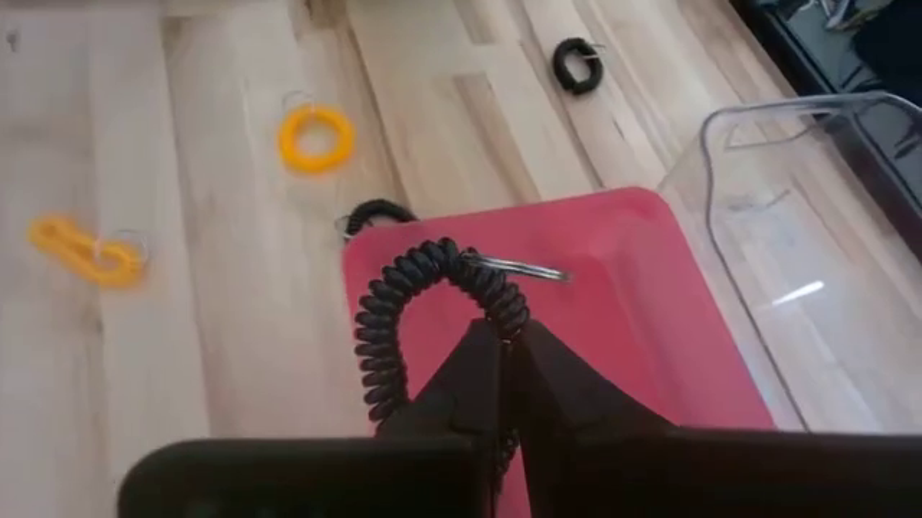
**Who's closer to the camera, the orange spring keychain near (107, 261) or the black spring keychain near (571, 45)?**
The orange spring keychain

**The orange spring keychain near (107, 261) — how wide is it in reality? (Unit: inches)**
0.9 inches

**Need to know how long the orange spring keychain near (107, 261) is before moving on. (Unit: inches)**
2.6 inches

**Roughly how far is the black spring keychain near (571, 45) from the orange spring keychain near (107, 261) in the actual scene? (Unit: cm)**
37.3 centimeters

